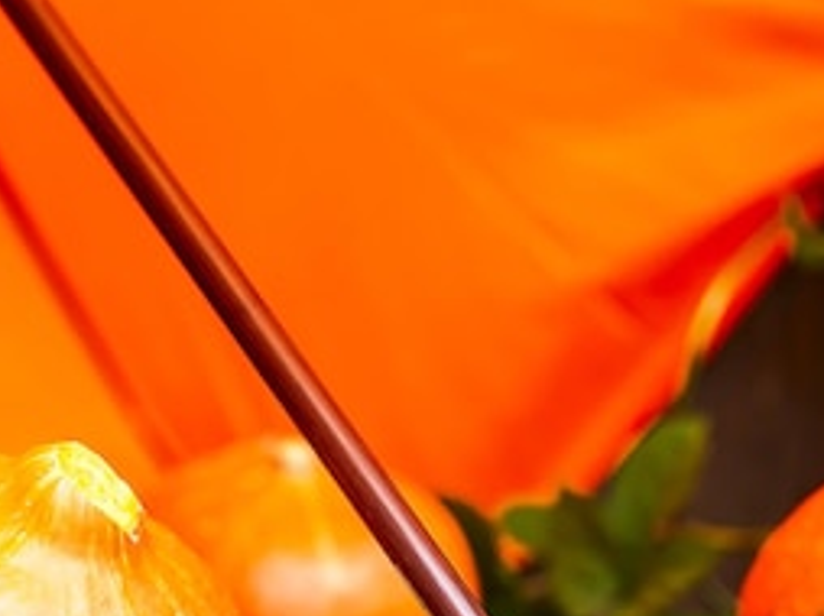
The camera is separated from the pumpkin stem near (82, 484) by 118.2 cm.
